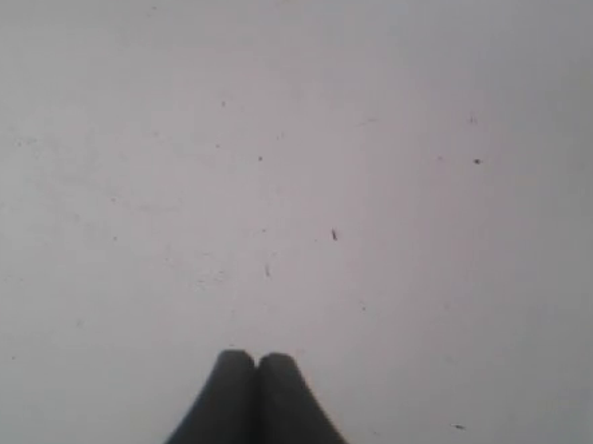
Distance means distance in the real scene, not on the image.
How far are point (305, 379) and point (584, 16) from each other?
0.706 feet

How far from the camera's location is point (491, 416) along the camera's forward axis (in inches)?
12.69

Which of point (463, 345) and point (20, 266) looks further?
point (463, 345)

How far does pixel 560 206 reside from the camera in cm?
32.8

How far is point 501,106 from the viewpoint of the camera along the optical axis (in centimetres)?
31.7

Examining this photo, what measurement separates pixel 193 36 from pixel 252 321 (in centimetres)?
12.5

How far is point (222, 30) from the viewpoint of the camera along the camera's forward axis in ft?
0.92

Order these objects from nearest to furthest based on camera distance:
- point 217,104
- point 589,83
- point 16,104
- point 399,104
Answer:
point 16,104 → point 217,104 → point 399,104 → point 589,83

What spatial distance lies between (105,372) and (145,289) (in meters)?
0.04

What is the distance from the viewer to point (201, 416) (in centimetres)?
9.2

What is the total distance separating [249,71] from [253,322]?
10.9cm

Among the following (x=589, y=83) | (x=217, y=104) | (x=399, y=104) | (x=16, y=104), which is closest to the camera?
(x=16, y=104)

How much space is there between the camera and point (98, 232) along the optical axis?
0.27 metres

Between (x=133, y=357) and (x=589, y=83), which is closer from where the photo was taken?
(x=133, y=357)

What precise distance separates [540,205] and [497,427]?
108mm

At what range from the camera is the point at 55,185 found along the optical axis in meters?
0.26

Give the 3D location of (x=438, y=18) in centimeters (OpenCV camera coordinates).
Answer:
(6.4, -9.2, 30.6)

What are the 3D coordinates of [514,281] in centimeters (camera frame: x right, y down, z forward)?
(10.4, 2.9, 32.3)

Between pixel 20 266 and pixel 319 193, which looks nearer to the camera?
pixel 20 266

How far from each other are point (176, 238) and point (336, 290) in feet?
0.25

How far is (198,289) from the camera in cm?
28.2

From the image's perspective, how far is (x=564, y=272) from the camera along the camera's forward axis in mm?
330

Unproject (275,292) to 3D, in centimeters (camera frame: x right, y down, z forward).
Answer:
(-1.0, 3.1, 29.1)
